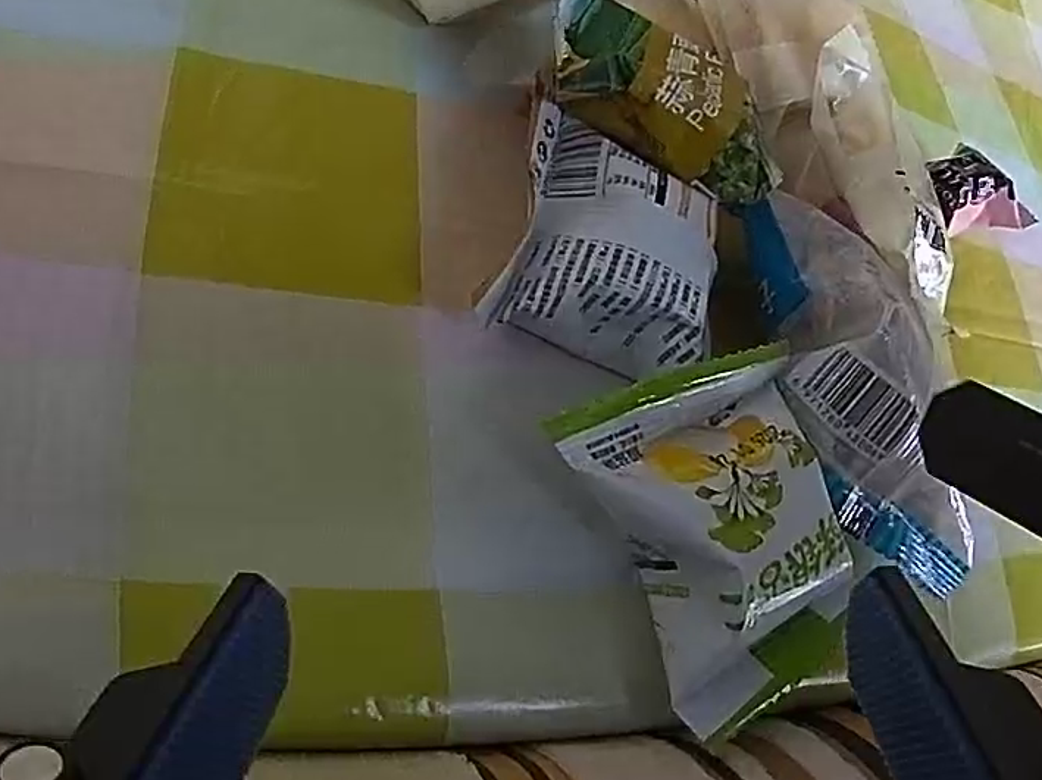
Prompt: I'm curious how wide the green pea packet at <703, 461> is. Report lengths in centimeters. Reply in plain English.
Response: For the green pea packet at <703, 461>, the width is 4.1 centimeters.

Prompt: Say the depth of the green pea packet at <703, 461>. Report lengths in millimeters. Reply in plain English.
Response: The range from the camera to the green pea packet at <703, 461> is 169 millimeters.

